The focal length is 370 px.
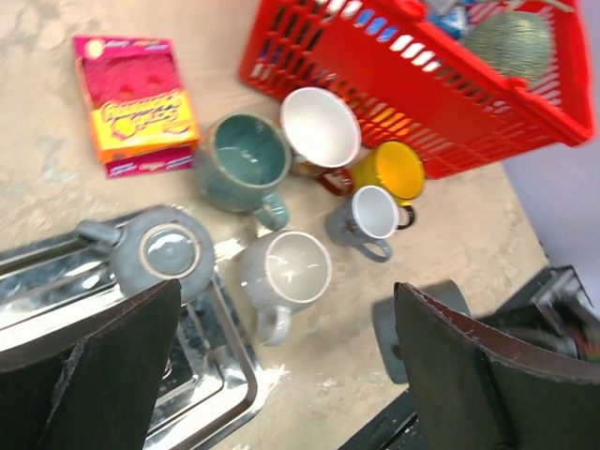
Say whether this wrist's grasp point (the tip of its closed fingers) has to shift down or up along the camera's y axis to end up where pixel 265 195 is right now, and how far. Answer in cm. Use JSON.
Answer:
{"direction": "up", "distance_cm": 6.0}

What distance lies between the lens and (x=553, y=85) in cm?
51.5

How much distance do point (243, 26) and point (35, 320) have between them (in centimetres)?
46.9

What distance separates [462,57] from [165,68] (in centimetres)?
33.0

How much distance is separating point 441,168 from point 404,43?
10.35 inches

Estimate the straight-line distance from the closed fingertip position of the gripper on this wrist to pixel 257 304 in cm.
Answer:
26.3

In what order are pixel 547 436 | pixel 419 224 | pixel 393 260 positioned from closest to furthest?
pixel 547 436, pixel 393 260, pixel 419 224

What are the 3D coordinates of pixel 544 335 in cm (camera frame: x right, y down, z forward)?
(15.7, 7.1, 23.9)

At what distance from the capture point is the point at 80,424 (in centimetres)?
8.1

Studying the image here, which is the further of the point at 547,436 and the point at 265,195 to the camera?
the point at 265,195

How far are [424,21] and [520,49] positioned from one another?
215 millimetres

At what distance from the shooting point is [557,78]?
1.682 feet

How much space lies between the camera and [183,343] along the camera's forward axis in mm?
395

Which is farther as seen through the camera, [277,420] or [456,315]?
[277,420]

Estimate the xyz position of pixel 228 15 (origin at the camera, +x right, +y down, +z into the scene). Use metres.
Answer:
(-0.116, -0.316, 0.539)

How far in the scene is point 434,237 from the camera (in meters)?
0.618

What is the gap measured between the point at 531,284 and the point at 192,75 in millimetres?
708

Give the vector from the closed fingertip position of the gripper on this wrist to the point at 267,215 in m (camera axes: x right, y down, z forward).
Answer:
(-0.036, -0.039, 0.278)

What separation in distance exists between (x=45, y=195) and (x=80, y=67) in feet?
0.462

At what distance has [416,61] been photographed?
1.317 feet

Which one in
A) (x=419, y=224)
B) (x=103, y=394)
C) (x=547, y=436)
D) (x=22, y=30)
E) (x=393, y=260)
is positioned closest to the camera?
(x=547, y=436)

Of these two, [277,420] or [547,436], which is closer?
[547,436]

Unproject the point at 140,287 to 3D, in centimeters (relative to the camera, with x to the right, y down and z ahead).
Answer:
(-14.3, 5.1, 31.3)

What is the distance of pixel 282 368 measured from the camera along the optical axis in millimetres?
439

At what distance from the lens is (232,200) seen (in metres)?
0.406

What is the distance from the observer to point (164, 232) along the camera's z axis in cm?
33.1

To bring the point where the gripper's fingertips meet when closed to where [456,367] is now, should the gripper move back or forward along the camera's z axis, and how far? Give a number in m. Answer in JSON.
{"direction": "back", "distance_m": 0.060}
